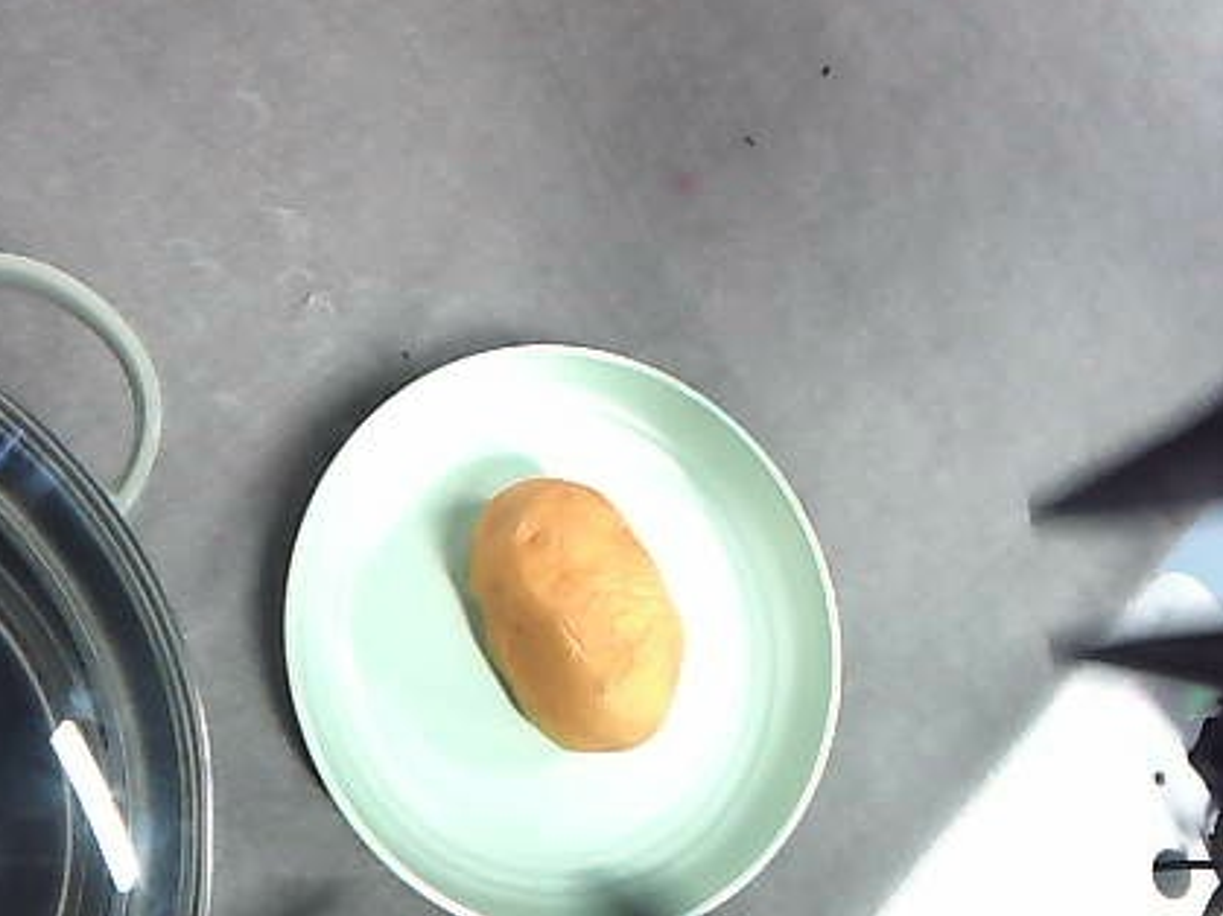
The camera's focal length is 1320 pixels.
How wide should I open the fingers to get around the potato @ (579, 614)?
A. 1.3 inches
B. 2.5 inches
B.
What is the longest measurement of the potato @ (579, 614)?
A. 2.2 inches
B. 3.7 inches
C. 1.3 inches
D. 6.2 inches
B.
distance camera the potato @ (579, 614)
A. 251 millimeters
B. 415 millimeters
B.
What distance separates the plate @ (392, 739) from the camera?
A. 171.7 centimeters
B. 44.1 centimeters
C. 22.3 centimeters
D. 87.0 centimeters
B.
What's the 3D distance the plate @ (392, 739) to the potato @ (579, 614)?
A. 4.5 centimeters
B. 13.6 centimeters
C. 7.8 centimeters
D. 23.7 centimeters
C.
